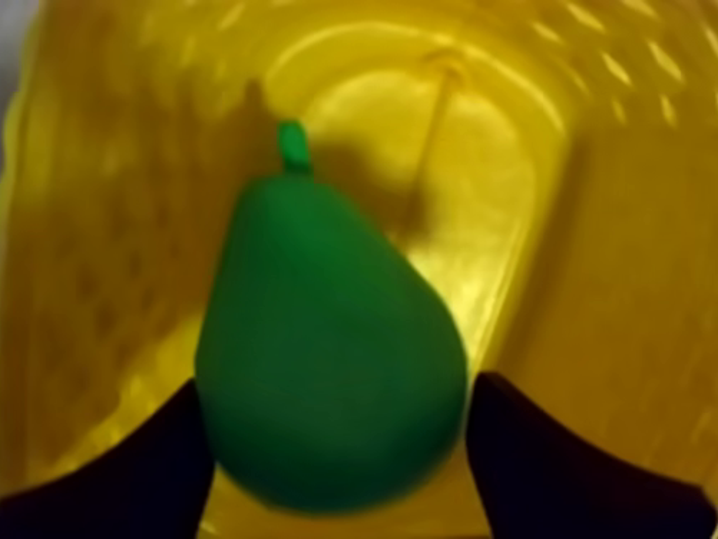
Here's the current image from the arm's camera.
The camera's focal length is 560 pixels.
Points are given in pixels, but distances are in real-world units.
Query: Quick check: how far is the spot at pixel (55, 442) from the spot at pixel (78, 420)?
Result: 1.0 centimeters.
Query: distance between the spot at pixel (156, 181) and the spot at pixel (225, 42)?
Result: 4.5 centimeters.
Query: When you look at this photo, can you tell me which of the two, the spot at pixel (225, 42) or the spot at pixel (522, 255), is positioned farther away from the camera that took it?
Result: The spot at pixel (522, 255).
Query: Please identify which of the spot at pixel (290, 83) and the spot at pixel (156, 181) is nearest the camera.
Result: The spot at pixel (156, 181).
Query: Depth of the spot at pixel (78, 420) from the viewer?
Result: 13.4 centimeters.
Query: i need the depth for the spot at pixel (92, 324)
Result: 13.3 centimeters.
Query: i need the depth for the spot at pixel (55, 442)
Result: 12.6 centimeters.
